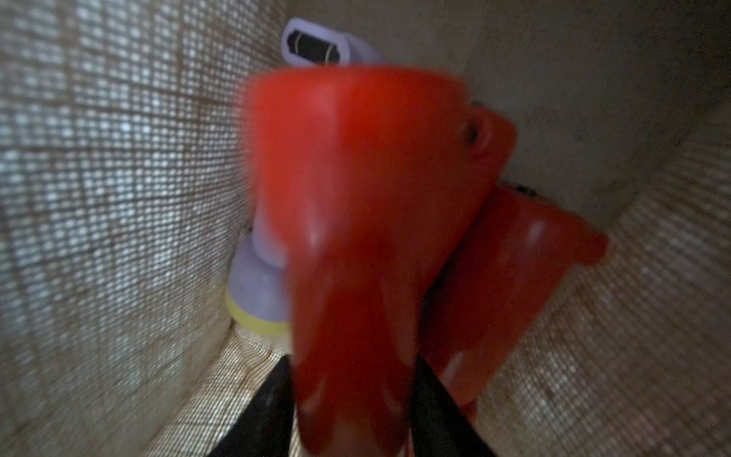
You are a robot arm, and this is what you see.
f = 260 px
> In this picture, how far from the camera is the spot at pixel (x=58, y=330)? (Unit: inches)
Looks like 2.7 inches.
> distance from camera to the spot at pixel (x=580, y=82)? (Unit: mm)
84 millimeters.
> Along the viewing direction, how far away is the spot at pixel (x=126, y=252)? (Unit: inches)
The camera is 2.9 inches from the spot at pixel (x=126, y=252).
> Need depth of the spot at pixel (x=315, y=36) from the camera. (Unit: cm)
8.8 centimeters, roughly.
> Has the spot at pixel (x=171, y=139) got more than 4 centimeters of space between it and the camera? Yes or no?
Yes.
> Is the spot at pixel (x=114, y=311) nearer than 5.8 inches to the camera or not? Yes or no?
Yes.
